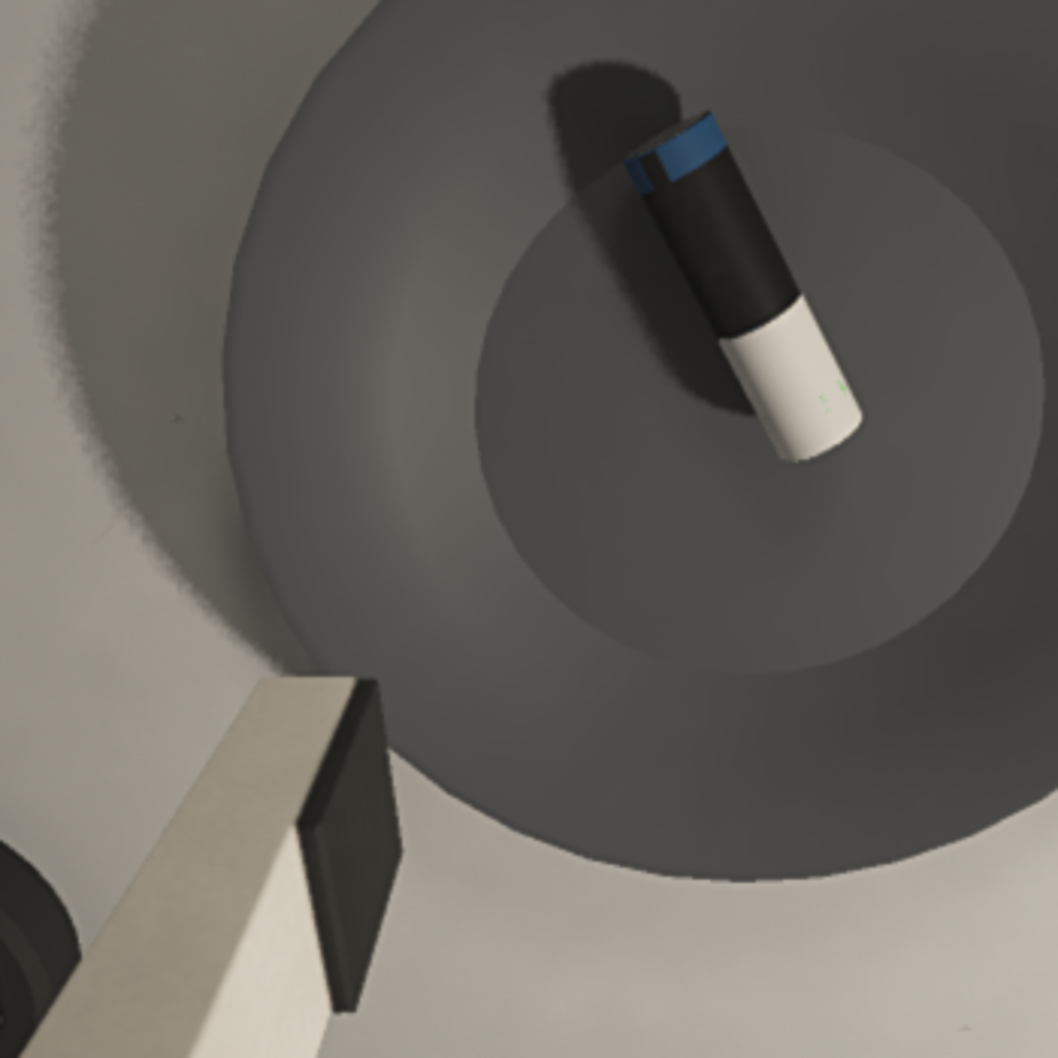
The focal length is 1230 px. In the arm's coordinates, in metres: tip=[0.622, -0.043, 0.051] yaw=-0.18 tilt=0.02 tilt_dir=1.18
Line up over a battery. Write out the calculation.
Battery: pixel (745, 285)
Where the gripper would land: (723, 310)
Gap right in the image ≈ 0.003 m
Gap up in the image ≈ 0.005 m
Image right, in the arm's axes = (cos(yaw), sin(yaw)) = (cos(-0.18), sin(-0.18)) = (0.984, -0.179)
Image up, in the arm's axes = (-sin(yaw), cos(yaw)) = (0.179, 0.984)
Move = gap right × image right + gap up × image up = 0.003 × (0.984, -0.179) + 0.005 × (0.179, 0.984) = (0.004, 0.004) m
Goal = tip + move = (0.622, -0.043) + (0.004, 0.004) = (0.626, -0.039) m
Distance to move = √(0.004² + 0.004²) = 0.006 m
Lined up before the move (within 0.02 m)? 0.006 < 0.02, so yes
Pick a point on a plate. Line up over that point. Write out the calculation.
Plate: pixel (609, 460)
Where the gripper would land: (723, 310)
Gap right in the image ≈ -0.024 m
Gap up in the image ≈ -0.037 m
Image right, in the arm's axes = (cos(yaw), sin(yaw)) = (cos(-0.18), sin(-0.18)) = (0.984, -0.179)
Image up, in the arm's axes = (-sin(yaw), cos(yaw)) = (0.179, 0.984)
Move = gap right × image right + gap up × image up = -0.024 × (0.984, -0.179) + (-0.037) × (0.179, 0.984) = (-0.030, -0.032) m
Goal = tip + move = (0.622, -0.043) + (-0.030, -0.032) = (0.592, -0.075) m
Distance to move = √((-0.030)² + (-0.032)²) = 0.044 m
Lined up before the move (within 0.02 m)? 0.044 ≥ 0.02, so no
